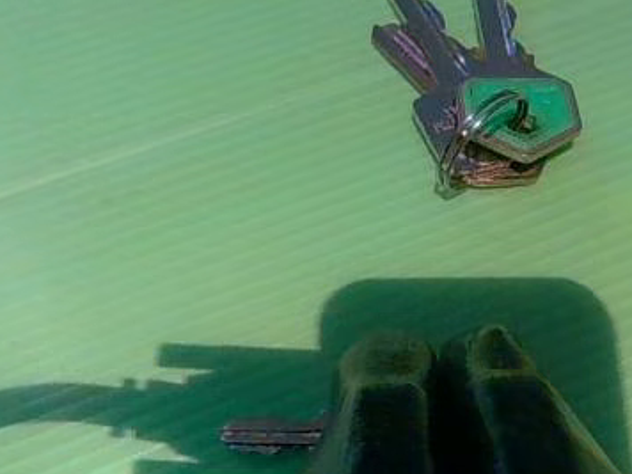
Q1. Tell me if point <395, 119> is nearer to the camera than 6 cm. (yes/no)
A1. No.

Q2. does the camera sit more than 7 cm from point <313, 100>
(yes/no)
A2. Yes.

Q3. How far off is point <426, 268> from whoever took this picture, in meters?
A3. About 0.126 m.

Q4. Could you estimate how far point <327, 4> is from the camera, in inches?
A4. Close to 6.2 in.

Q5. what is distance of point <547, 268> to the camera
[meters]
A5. 0.125 m, roughly.

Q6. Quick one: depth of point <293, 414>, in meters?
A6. I'd say 0.113 m.

